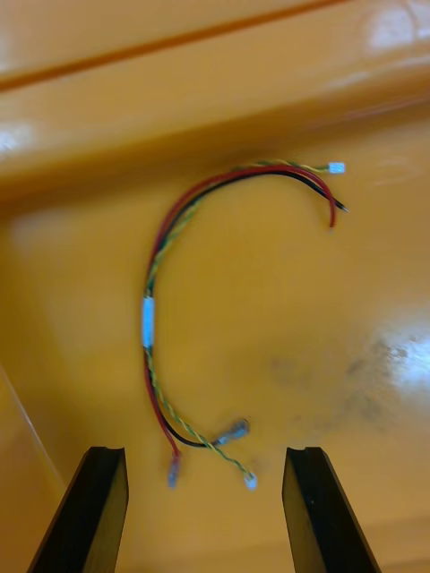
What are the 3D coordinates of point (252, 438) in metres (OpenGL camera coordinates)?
(0.023, -0.078, -0.181)

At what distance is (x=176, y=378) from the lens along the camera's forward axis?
0.166 metres

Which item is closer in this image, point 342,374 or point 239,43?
point 239,43

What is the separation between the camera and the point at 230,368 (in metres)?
0.166

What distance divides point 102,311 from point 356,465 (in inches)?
6.19

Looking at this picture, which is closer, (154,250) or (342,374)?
(154,250)

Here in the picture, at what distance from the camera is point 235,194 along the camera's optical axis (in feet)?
0.454

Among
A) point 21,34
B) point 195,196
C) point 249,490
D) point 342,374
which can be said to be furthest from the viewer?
point 249,490

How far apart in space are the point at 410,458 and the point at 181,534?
136 mm

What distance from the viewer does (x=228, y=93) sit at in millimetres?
70

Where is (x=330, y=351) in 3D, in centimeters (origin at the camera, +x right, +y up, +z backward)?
(5.7, -3.0, -16.5)

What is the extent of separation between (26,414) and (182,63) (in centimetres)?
16.9

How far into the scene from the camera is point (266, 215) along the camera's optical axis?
14.1 centimetres

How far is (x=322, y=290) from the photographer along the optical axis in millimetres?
154

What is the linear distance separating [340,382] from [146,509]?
129 mm

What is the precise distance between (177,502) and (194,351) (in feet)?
0.319

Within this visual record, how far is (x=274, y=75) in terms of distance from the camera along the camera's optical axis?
0.069 m

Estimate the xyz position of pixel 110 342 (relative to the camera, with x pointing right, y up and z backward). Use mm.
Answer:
(-43, -25, -159)

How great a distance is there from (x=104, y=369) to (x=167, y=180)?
0.090m

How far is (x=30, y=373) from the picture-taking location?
163 millimetres

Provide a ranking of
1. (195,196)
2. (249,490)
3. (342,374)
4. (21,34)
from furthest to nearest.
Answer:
(249,490) > (342,374) > (195,196) > (21,34)

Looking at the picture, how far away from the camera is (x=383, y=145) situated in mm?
134

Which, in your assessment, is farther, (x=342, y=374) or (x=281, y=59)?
(x=342, y=374)
